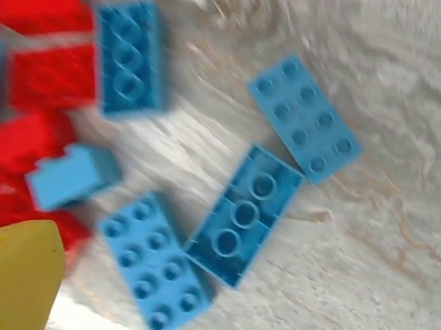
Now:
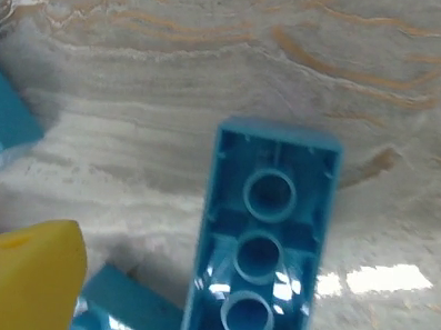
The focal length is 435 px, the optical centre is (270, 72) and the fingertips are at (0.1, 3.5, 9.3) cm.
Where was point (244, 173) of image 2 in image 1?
[255, 170]
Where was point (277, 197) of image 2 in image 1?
[264, 192]
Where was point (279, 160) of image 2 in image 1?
[274, 174]
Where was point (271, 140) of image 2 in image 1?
[275, 161]
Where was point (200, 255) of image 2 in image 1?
[215, 205]
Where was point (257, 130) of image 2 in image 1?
[270, 155]
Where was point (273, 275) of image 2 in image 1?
[247, 229]
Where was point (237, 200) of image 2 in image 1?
[245, 182]
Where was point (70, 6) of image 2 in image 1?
[212, 61]
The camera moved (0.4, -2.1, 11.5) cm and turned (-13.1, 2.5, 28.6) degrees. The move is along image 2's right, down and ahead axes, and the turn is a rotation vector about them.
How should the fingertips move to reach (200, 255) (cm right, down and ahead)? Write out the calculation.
Match in image 1: (215, 205)
Lens distortion: small
With the camera's turn undone = (215, 205) rotated by (13.1, -2.5, -28.6) degrees = (243, 120)
Shift in y = 120 − 255 = -135 px
Pixels from centre = 120 − 72 = 48 px
Depth = (focal length × move down − pixels from centre × move ahead) / shift = (435 × (-2.1) − 48 × 11.5) / (-135) = (-913.5 − 552) / (-135) = -1465.5 / (-135) = 10.9 cm
Right of the camera = (x − centre x) × depth / focal length = (200 − 270) × 10.9 / 435 = -1.8 cm
Down from the camera = (y − centre y) × depth / focal length = (255 − 72) × 10.9 / 435 = 4.6 cm
From the fingertips = (right, down, depth) − fingertips = (-1.8, 4.6, 10.9) − (0.1, 3.5, 9.3) = (-1.9, 1.1, 1.6) cm
Between the fingers? maybe
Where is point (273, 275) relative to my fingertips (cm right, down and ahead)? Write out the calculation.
Match in image 1: (247, 229)
Lens distortion: small
With the camera's turn undone = (247, 229) rotated by (13.1, -2.5, -28.6) degrees = (281, 124)
Shift in y = 124 − 275 = -151 px
Pixels from centre = 124 − 72 = 52 px
Depth = (focal length × move down − pixels from centre × move ahead) / shift = (435 × (-2.1) − 52 × 11.5) / (-151) = (-913.5 − 598) / (-151) = -1511.5 / (-151) = 10.0 cm
Right of the camera = (x − centre x) × depth / focal length = (273 − 270) × 10.0 / 435 = 0.1 cm
Down from the camera = (y − centre y) × depth / focal length = (275 − 72) × 10.0 / 435 = 4.7 cm
From the fingertips = (right, down, depth) − fingertips = (0.1, 4.7, 10.0) − (0.1, 3.5, 9.3) = (0.0, 1.2, 0.7) cm
Between the fingers? maybe
